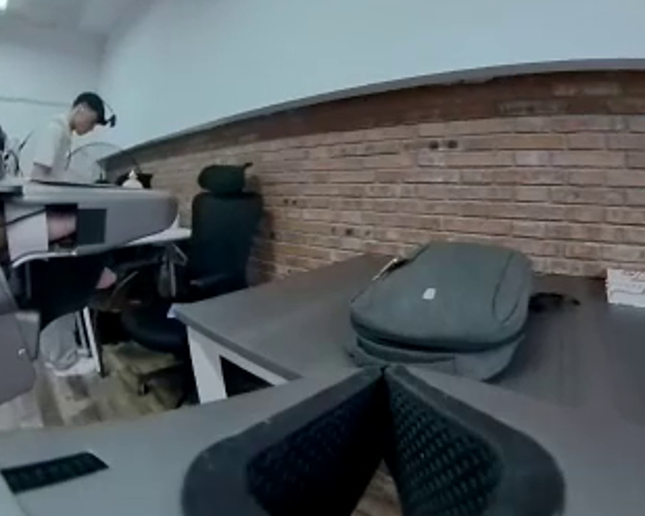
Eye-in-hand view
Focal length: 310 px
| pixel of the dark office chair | 222,232 |
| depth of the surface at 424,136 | 107.4 centimetres |
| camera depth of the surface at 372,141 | 122.7 centimetres |
